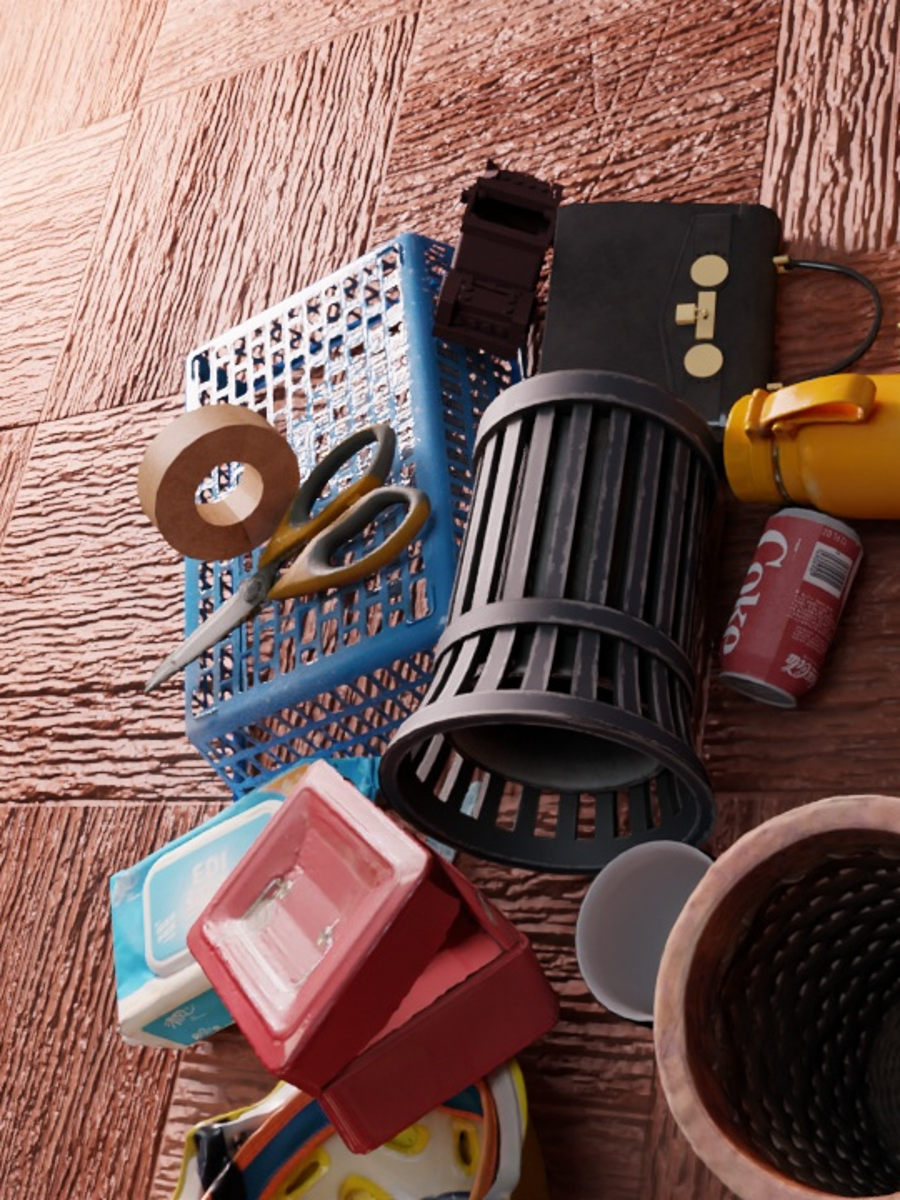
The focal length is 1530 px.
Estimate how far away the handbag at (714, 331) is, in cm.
91.6
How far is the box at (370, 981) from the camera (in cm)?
76.7
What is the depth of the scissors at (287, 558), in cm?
91.4
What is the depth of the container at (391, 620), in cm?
99.6
